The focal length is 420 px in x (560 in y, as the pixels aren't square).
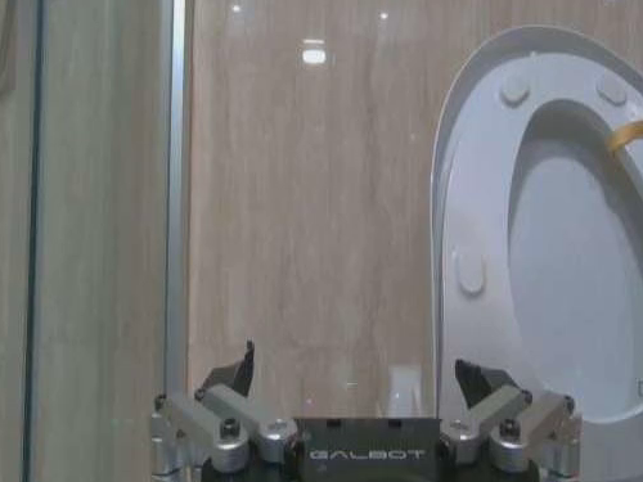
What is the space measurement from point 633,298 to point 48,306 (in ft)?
2.253

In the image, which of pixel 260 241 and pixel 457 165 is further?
pixel 260 241

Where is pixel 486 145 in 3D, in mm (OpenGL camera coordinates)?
(207, 90, -516)

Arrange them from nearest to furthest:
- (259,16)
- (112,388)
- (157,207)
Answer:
(112,388)
(157,207)
(259,16)

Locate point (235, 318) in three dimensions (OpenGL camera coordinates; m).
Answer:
(-0.165, -0.111, -0.807)

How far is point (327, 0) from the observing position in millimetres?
846

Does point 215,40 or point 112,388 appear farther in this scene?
point 215,40

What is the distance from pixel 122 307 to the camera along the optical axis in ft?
2.025

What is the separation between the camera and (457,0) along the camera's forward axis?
0.852m

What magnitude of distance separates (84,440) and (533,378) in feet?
1.745

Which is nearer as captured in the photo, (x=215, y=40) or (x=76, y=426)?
(x=76, y=426)

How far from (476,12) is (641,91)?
0.383 metres

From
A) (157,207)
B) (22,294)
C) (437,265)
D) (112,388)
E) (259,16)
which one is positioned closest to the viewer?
(22,294)

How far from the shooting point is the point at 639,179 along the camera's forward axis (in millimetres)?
499

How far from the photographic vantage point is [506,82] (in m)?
0.542

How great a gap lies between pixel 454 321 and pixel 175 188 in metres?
0.535

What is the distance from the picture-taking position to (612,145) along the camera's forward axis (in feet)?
1.703

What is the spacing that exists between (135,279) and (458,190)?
491mm

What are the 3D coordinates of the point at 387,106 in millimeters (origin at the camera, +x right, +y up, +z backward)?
(133, 205, -839)

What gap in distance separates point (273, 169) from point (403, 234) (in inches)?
10.81

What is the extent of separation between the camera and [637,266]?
1.718 ft

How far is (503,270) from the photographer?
46.9cm

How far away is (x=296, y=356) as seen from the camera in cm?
80.5
